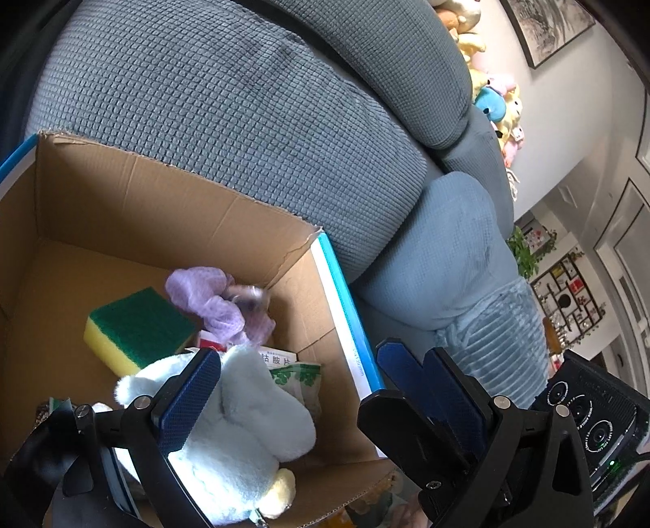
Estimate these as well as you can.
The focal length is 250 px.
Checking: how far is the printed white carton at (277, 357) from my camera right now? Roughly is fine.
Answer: 225 mm
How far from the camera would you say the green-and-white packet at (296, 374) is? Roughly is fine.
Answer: 198 mm
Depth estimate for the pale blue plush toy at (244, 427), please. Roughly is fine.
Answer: 98 mm
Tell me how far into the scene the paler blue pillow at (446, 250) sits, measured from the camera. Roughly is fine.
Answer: 413 mm
